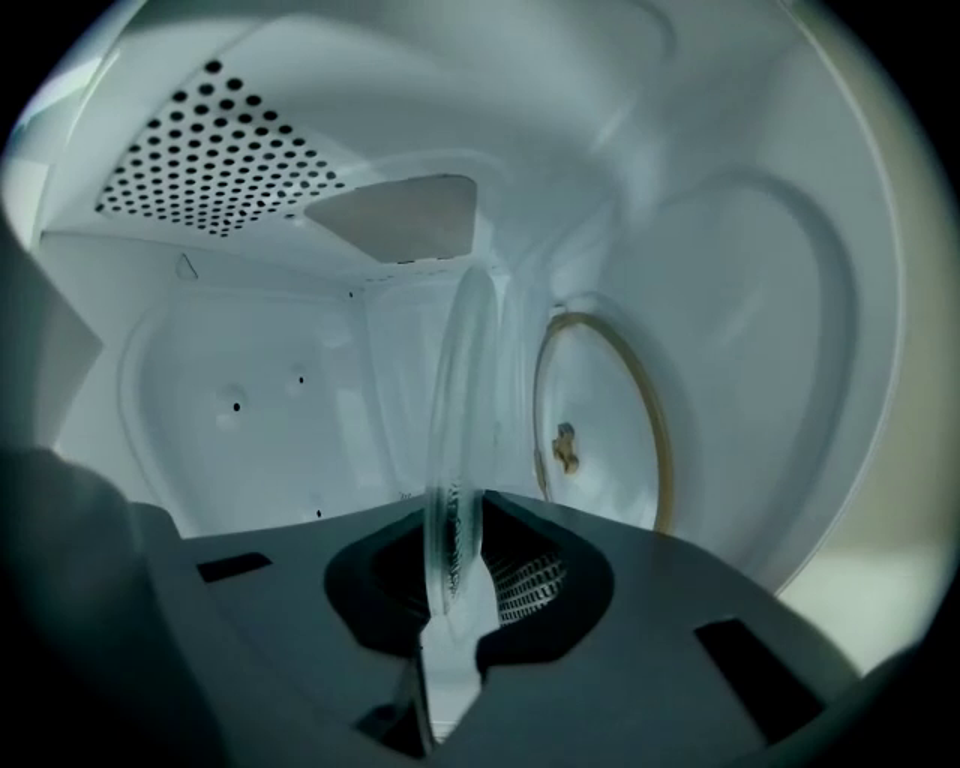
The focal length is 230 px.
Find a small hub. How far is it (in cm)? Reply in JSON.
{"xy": [563, 447], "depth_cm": 15.6}
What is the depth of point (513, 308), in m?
0.218
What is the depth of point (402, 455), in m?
0.279
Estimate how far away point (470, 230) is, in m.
0.114
